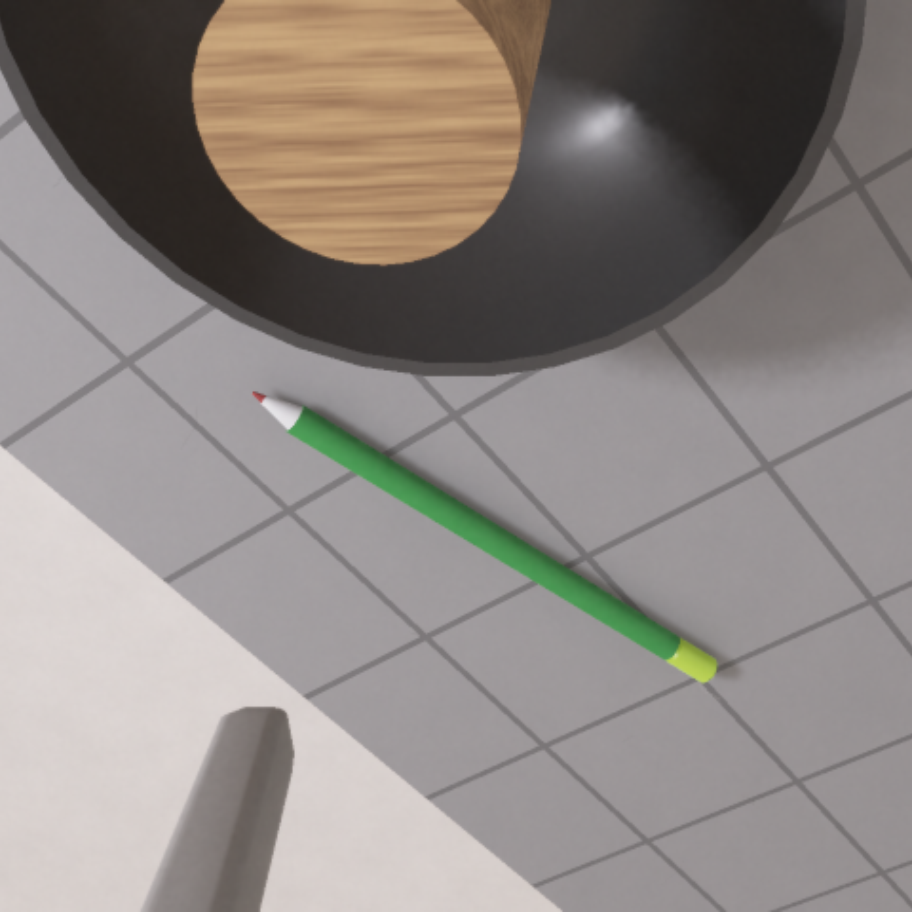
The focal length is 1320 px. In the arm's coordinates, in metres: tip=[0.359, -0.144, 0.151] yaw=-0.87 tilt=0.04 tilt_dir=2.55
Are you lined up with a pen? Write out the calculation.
Pen: pixel (487, 536)
Where the gripper would land: (638, 171)
Gap right in the picture ≈ -0.033 m
Gap up in the picture ≈ -0.102 m
Picture right, in the arm's axes = (cos(yaw), sin(yaw)) = (cos(-0.87), sin(-0.87)) = (0.645, -0.764)
Picture up, in the arm's axes = (-sin(yaw), cos(yaw)) = (0.764, 0.645)
Move = gap right · picture right + gap up · picture up = -0.033 · (0.645, -0.764) + (-0.102) · (0.764, 0.645) = (-0.099, -0.041) m
Goal = tip + move = (0.359, -0.144) + (-0.099, -0.041) = (0.260, -0.185) m
Distance to move = √((-0.099)² + (-0.041)²) = 0.107 m
Lined up (within 0.02 m)? 0.107 ≥ 0.02, so no
